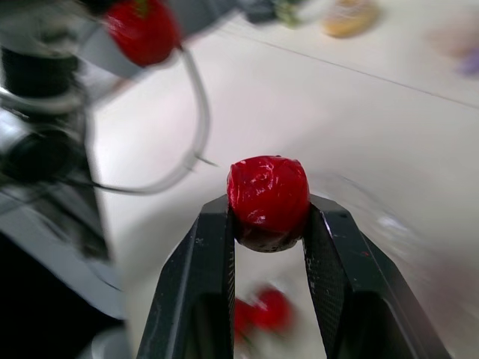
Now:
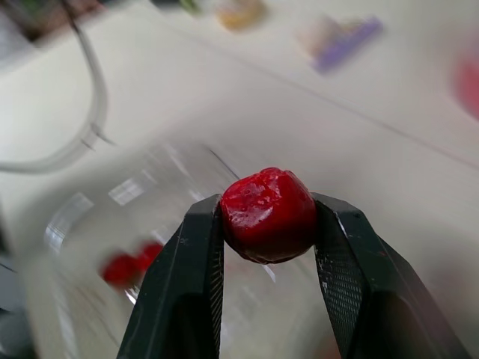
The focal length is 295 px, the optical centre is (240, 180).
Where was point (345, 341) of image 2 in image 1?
on the gripper
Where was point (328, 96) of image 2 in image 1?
out of view
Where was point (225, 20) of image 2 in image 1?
[331, 27]
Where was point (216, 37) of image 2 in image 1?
[320, 47]
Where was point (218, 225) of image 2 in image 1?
on the gripper
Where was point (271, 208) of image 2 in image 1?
moved
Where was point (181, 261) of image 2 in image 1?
on the gripper
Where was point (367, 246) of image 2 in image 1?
on the gripper
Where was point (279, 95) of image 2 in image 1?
[412, 106]
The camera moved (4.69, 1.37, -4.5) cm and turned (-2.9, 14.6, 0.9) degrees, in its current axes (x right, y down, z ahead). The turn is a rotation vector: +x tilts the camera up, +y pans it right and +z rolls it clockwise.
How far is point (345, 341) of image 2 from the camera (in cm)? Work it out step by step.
Same point in image 1: it moves with the camera, so can't triangulate
Estimated depth ≈ 6.8 cm
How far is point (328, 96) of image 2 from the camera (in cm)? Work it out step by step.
Same point in image 1: out of view, so can't triangulate
Estimated depth ≈ 36.3 cm
